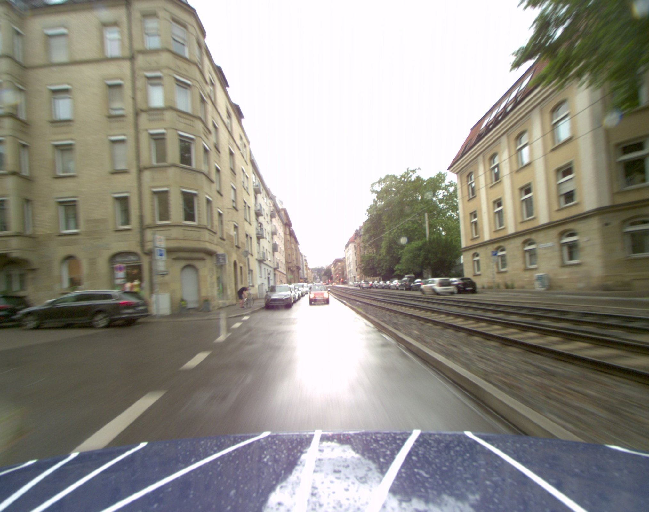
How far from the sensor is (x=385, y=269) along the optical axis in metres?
63.6

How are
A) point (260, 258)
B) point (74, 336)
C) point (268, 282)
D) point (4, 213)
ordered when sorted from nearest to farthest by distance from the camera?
point (74, 336) → point (4, 213) → point (260, 258) → point (268, 282)

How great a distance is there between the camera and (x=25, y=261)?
51.3 ft

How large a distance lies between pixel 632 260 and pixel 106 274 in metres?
29.0

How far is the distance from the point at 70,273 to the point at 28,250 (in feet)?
8.43

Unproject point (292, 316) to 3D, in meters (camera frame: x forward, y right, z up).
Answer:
(14.77, -1.70, -3.17)

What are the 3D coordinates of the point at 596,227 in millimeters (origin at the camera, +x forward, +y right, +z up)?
(17577, 15839, 1549)

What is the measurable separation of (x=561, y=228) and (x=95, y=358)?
83.5ft

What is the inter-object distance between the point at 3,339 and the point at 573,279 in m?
28.2

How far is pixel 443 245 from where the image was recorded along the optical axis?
3832 cm

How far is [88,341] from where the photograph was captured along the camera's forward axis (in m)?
8.69

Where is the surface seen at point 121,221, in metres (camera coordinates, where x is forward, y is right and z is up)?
(16.81, -11.74, 1.92)

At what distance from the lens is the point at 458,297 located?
16984 millimetres

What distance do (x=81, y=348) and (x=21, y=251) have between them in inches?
497

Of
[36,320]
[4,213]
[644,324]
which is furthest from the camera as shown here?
[4,213]

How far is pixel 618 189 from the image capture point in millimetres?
16982

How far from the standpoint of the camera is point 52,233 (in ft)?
53.2

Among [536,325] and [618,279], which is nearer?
[536,325]

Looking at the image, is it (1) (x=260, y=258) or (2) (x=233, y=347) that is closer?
(2) (x=233, y=347)

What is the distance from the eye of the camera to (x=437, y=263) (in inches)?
1565

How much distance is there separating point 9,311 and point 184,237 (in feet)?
25.1

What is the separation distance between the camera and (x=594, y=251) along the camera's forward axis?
17699mm

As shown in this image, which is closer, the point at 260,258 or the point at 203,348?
the point at 203,348
